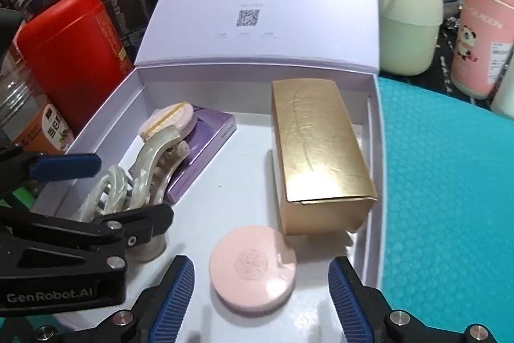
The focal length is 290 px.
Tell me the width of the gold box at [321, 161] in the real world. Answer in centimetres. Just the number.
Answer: 5
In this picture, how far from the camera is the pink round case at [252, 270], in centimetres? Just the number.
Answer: 15
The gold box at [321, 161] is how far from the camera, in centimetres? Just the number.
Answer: 14
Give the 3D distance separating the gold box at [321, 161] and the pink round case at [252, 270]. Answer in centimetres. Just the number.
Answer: 7
